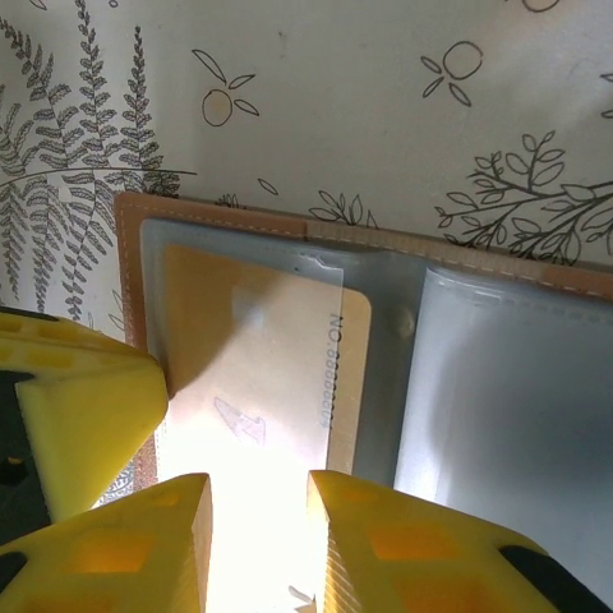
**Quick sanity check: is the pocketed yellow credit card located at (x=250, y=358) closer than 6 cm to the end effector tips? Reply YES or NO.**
YES

